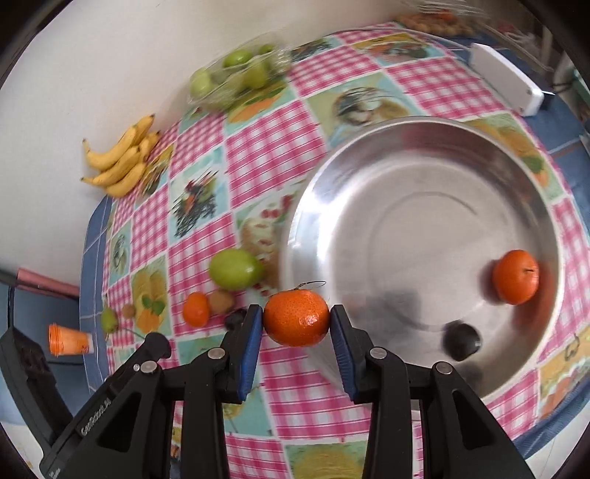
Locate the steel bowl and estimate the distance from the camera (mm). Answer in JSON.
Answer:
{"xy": [369, 166], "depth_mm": 186}

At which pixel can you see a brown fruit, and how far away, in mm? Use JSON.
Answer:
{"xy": [221, 301], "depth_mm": 207}

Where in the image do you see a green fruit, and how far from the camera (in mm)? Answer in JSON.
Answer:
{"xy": [236, 269], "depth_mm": 194}

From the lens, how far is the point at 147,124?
36.5cm

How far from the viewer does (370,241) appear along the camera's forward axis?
18.2 cm

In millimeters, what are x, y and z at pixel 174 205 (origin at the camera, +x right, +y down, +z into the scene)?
(-185, -75, 310)

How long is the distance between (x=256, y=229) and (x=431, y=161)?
18.8 cm

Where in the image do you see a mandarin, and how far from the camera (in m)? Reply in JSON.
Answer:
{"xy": [297, 318], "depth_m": 0.110}

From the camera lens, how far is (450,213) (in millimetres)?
158

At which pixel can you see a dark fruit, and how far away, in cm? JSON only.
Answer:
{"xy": [462, 341], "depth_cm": 11.8}

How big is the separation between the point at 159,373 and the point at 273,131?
0.280m

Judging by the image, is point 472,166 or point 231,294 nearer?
point 472,166

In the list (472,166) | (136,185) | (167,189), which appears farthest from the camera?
(136,185)

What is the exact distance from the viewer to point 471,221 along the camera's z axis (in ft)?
0.484

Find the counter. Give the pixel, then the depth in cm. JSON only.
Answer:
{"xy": [295, 391], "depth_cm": 17.6}

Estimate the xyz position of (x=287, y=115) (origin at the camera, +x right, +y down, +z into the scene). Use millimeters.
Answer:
(-9, -181, 257)

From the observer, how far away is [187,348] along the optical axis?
0.779 ft

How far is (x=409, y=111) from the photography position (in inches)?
7.54

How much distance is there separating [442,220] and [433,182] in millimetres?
37

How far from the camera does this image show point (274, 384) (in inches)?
7.28

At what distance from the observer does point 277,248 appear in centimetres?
21.8

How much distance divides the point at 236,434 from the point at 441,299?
0.244 metres

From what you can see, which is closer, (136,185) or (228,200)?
(228,200)
